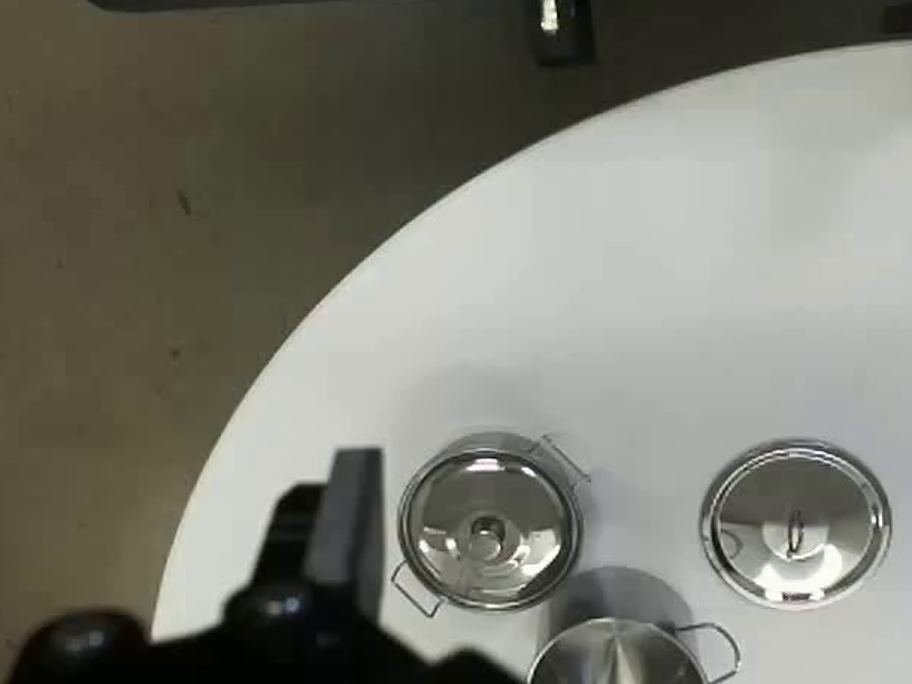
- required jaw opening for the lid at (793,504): 9.8 centimetres
